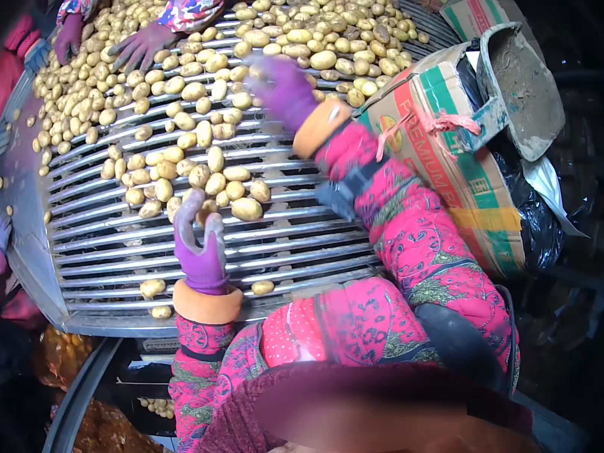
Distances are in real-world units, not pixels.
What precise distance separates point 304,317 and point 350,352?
8.8 centimetres

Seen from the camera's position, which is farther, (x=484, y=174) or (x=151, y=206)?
(x=151, y=206)

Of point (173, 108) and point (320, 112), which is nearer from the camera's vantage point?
point (320, 112)

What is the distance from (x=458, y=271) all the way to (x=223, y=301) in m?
0.29

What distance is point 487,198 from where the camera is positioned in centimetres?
23.9

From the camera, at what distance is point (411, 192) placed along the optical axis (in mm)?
285

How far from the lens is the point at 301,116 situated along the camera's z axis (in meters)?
0.29

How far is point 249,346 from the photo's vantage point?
0.26 meters

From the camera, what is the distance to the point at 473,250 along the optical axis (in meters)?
0.33

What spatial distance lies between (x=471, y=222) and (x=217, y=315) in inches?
15.60

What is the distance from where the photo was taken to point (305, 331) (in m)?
0.23

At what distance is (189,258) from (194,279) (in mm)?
30

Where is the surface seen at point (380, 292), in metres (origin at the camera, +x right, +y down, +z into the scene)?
(0.083, 0.070, 0.231)

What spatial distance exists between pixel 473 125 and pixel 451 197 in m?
0.18

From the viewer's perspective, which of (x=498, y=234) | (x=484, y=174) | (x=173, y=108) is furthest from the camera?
(x=173, y=108)

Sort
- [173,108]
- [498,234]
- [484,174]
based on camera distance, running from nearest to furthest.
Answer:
[484,174] → [498,234] → [173,108]

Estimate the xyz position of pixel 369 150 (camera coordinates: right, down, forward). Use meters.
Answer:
(0.092, -0.103, 0.295)

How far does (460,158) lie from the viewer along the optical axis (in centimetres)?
24.1

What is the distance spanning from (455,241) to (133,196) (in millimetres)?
510

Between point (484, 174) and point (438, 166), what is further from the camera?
point (438, 166)

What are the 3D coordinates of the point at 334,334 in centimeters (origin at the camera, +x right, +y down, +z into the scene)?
(3.2, 10.8, 21.2)

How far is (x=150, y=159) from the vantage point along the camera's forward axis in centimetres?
36.1

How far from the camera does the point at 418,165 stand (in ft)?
1.08
